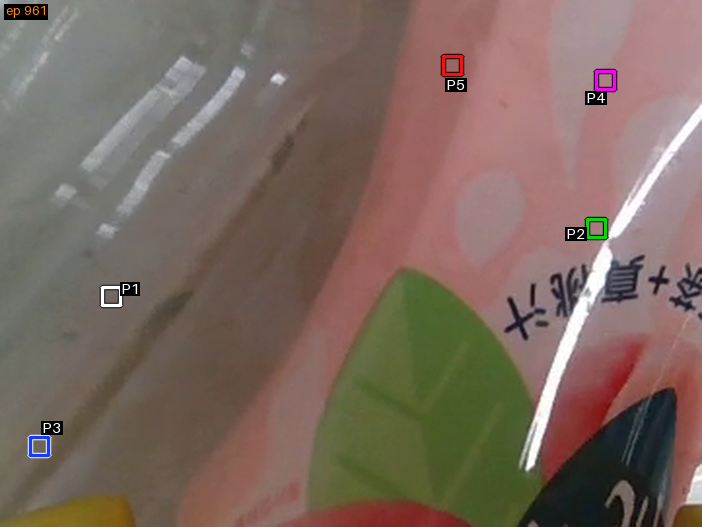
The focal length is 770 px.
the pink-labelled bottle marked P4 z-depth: 6.9 centimeters
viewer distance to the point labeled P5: 7.5 centimeters
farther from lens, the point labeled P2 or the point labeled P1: the point labeled P1
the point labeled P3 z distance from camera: 13.5 centimeters
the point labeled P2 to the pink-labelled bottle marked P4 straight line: 1.4 centimeters
